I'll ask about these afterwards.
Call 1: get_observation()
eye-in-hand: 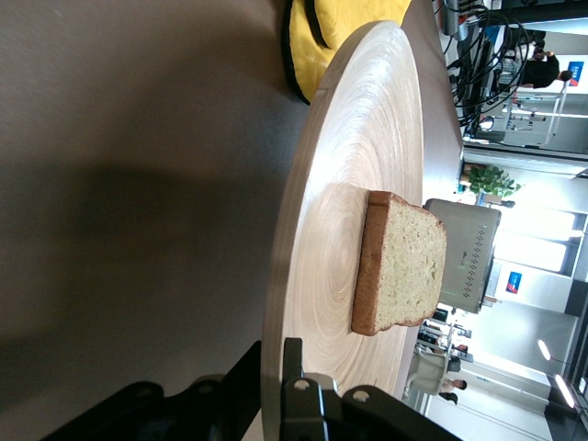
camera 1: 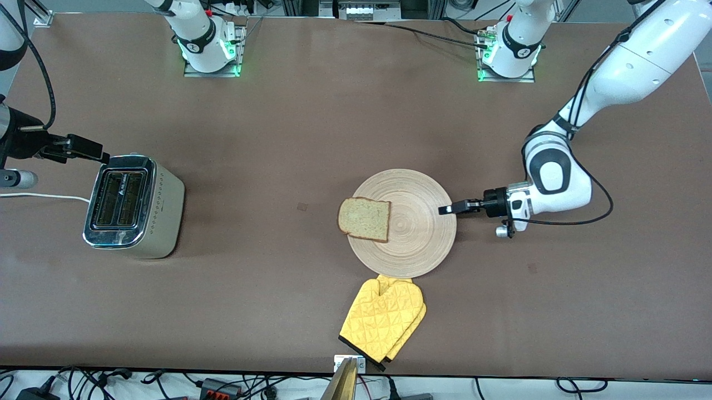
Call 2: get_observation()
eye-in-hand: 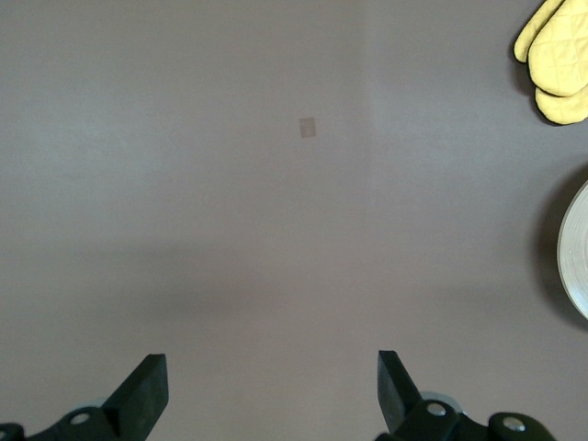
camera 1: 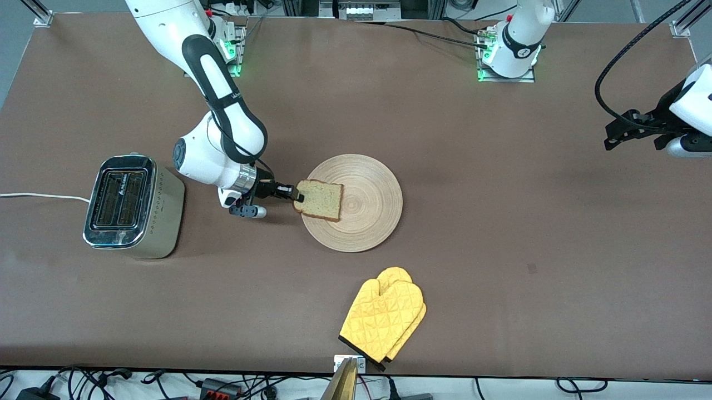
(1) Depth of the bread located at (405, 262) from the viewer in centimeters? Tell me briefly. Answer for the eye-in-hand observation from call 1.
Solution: About 30.4cm from the camera.
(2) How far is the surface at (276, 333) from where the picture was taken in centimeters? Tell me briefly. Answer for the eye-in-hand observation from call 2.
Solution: It's 59.6cm away.
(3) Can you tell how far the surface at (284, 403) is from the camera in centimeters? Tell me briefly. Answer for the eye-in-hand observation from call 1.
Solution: That's 10.9cm.
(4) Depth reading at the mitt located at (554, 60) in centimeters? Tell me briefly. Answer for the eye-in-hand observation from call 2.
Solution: Roughly 50.9cm from the viewpoint.
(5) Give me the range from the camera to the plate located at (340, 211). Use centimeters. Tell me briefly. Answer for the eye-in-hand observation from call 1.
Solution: Somewhere near 23.1cm.
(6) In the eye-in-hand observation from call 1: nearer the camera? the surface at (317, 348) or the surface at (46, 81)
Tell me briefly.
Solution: The surface at (46, 81), by the look of it.
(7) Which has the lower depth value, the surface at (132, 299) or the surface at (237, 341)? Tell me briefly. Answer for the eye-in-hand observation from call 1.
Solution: It looks like the surface at (132, 299) is nearer.
